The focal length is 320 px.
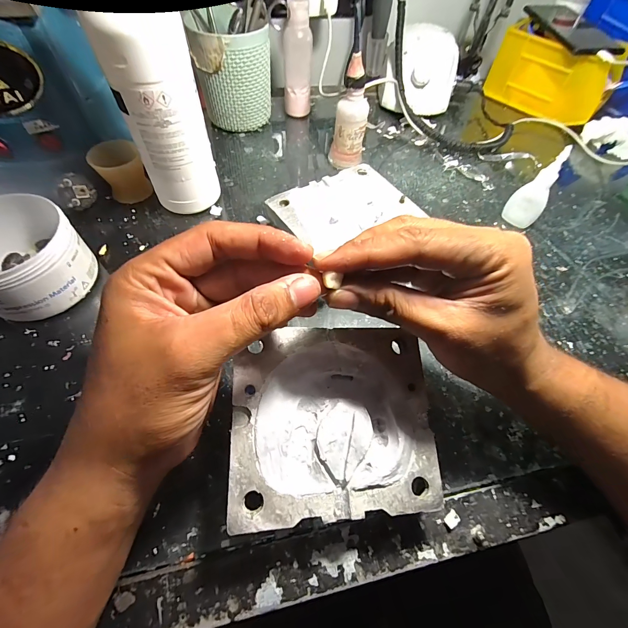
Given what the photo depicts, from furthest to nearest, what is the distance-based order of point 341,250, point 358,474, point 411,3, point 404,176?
point 411,3 → point 404,176 → point 358,474 → point 341,250

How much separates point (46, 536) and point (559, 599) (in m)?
1.333

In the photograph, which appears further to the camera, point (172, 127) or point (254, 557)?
point (172, 127)

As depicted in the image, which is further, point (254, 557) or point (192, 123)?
point (192, 123)

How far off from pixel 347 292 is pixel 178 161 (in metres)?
0.240

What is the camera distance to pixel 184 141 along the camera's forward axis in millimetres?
287

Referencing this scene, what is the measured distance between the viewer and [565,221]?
37.7cm

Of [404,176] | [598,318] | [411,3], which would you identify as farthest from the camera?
[411,3]

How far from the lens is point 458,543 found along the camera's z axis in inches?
8.15

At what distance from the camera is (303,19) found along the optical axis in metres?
0.381

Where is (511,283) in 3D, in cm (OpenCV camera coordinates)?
(9.2, -1.4, 14.8)

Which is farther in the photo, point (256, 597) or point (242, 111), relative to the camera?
point (242, 111)

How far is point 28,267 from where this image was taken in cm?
23.5

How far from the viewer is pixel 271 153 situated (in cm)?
42.0

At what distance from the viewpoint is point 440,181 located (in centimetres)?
40.8

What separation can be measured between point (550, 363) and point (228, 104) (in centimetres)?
44.3

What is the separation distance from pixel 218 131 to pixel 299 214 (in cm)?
24.3

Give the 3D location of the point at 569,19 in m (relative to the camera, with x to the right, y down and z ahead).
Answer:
(0.413, -0.478, 0.511)

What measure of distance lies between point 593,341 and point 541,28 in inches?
20.48

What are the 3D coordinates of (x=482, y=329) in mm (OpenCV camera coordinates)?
(83, 8, 155)

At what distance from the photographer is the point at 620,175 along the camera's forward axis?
541 mm

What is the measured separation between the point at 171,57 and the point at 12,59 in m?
0.148

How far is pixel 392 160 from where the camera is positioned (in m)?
0.425
